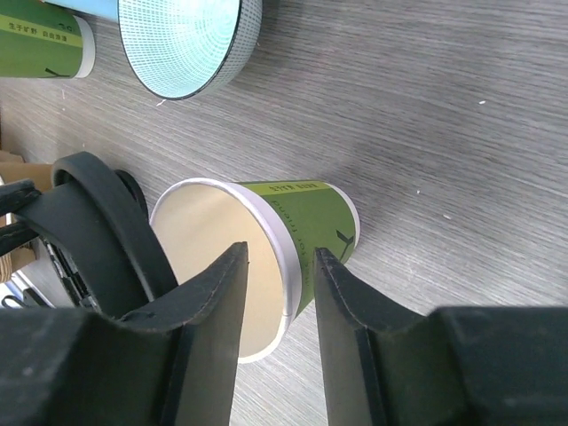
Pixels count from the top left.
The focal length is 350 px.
| the surface at [400, 314] observed depth | 76 mm. |
| depth at the surface at [265, 231] | 139 mm. |
| depth to the surface at [202, 189] | 167 mm. |
| the surface at [402, 83] range from camera | 200 mm. |
